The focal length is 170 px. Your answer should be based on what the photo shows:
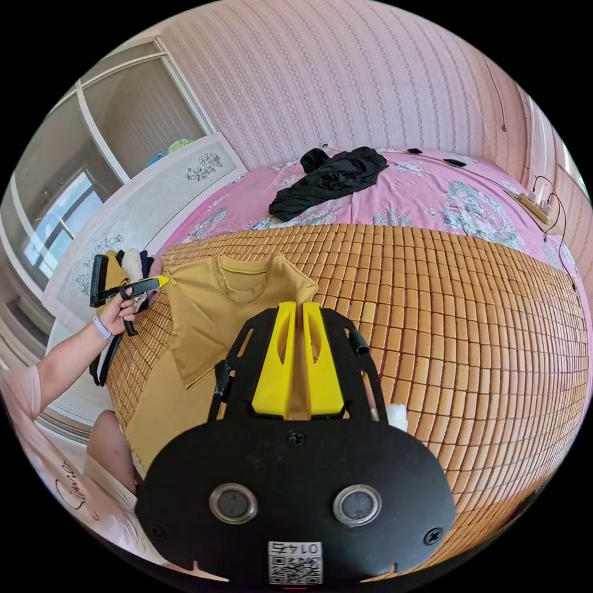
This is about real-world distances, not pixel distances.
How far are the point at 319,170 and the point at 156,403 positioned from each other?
888 millimetres

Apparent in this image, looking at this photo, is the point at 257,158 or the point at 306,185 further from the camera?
the point at 257,158

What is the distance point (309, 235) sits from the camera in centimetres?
44.1

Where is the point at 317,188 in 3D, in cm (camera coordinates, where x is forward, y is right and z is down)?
(50.2, 6.9, -37.6)

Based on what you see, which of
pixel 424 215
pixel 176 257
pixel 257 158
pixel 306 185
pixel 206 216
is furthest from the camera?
pixel 257 158

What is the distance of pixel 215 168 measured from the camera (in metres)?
1.072

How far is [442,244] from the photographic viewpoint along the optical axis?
0.963 feet

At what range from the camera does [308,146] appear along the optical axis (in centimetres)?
101.2

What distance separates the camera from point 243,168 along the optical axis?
127.4 cm

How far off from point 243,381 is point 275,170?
4.393 feet

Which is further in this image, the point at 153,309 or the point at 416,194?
the point at 153,309

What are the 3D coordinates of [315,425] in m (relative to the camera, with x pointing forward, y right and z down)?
(0.048, 0.006, 0.039)

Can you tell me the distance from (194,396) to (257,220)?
58.9cm

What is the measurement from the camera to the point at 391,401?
19.0 centimetres

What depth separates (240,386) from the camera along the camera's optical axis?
0.064 m

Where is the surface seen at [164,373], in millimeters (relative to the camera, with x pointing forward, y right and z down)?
(341, -332, 178)

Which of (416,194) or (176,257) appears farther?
(176,257)

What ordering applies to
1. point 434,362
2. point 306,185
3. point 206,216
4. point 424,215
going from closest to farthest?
point 434,362, point 424,215, point 306,185, point 206,216

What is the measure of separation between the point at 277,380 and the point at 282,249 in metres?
0.418

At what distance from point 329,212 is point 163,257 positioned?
3.037 ft

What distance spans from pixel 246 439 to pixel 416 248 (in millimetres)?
411

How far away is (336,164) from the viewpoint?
555 millimetres

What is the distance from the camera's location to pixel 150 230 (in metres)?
0.809
